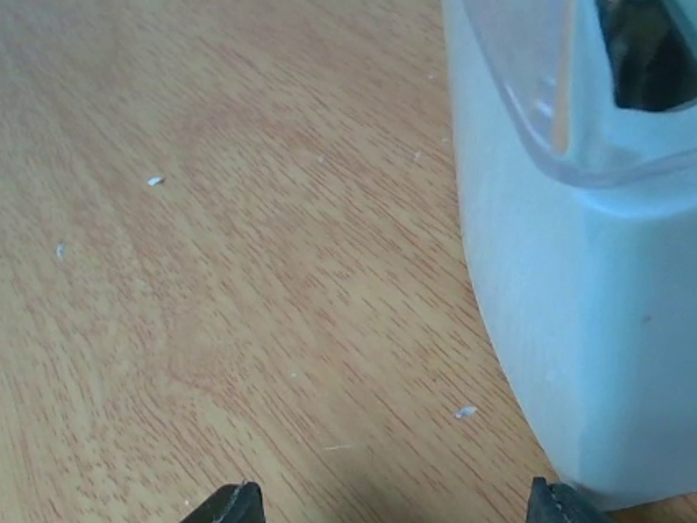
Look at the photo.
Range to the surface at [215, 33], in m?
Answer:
Its depth is about 0.198 m.
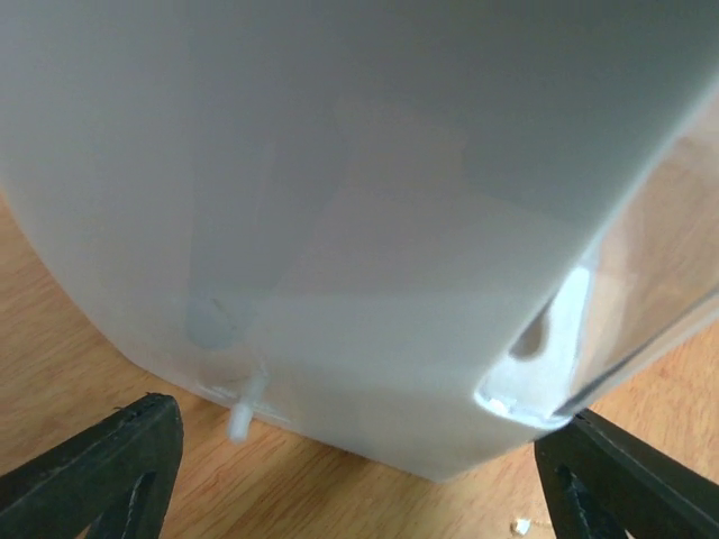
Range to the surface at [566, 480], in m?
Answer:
Its depth is about 0.089 m.
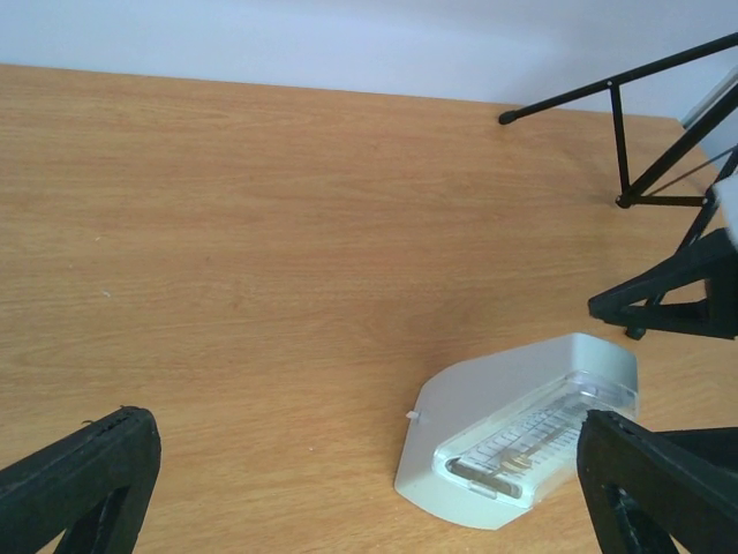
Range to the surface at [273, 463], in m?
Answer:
Its depth is about 0.351 m.
